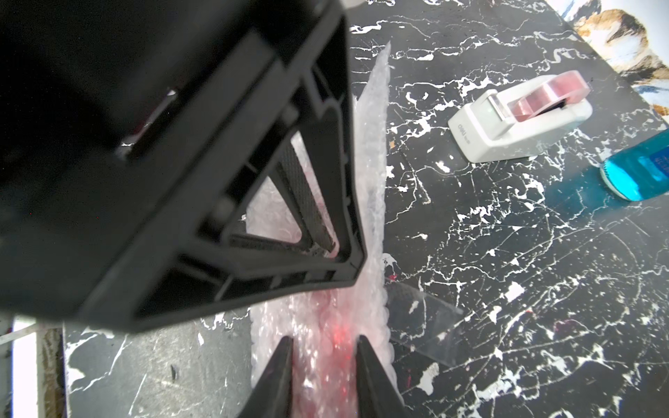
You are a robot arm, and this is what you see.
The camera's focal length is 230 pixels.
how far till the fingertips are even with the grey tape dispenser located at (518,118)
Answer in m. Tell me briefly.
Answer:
Close to 0.16m.
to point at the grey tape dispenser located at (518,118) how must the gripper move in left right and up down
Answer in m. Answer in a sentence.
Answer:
0.17m right and 0.06m up should do it.
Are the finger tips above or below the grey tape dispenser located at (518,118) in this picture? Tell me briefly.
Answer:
The finger tips appear below the grey tape dispenser located at (518,118) in the picture.
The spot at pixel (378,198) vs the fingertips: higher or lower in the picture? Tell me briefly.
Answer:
The spot at pixel (378,198) is higher in the picture.
